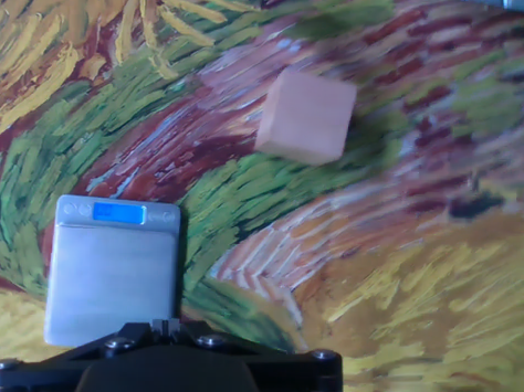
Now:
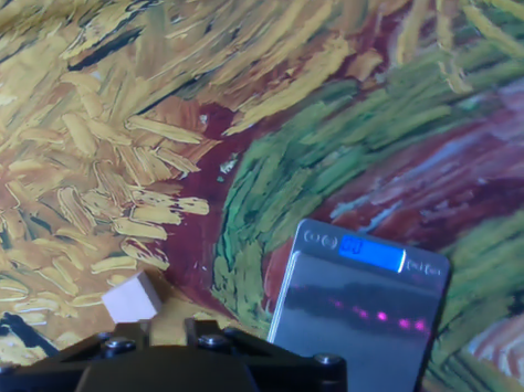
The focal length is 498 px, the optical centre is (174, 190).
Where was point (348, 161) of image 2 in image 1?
[93, 144]
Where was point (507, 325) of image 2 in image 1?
[238, 249]
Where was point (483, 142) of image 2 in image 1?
[191, 114]
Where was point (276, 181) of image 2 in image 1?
[38, 169]
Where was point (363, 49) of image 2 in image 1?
[89, 54]
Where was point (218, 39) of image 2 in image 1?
out of view
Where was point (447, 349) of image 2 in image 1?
[194, 278]
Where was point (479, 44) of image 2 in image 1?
[177, 40]
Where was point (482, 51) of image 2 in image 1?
[180, 45]
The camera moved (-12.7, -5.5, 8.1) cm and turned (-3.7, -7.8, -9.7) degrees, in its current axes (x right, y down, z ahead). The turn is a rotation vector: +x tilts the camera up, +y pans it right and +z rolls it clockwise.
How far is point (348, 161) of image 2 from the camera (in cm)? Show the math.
Same point in image 1: (93, 144)
Lens distortion: small
With the camera's turn undone = (93, 144) rotated by (3.7, 7.8, 9.7) degrees = (172, 105)
Shift in x = 172 − 348 = -176 px
Pixels from centre = 172 − 174 = -2 px
Depth = (focal length × move right − pixels from centre × move ahead) ÷ shift = (498 × (-12.7) − (-2) × 8.1) ÷ (-176) = (-6324.6 − (-16.2)) ÷ (-176) = -6308.4 ÷ (-176) = 35.8 cm
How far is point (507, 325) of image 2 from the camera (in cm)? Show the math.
Same point in image 1: (238, 249)
Lens distortion: small
With the camera's turn undone = (238, 249) rotated by (3.7, 7.8, 9.7) degrees = (299, 234)
Shift in x = 299 − 507 = -208 px
Pixels from centre = 299 − 174 = 125 px
Depth = (focal length × move right − pixels from centre × move ahead) ÷ shift = (498 × (-12.7) − 125 × 8.1) ÷ (-208) = (-6324.6 − 1012.5) ÷ (-208) = -7337.1 ÷ (-208) = 35.3 cm
